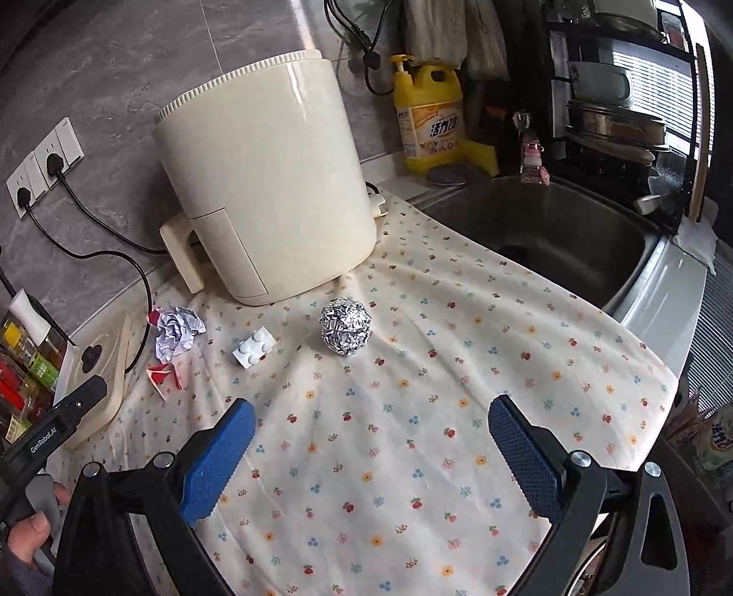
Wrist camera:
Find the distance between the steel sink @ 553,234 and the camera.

48.0 cm

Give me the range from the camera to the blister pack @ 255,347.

26.8 cm

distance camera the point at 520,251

52.4 cm

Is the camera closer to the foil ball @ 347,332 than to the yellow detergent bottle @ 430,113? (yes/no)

yes

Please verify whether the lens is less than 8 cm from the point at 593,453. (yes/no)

no

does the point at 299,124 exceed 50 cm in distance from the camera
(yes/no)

no

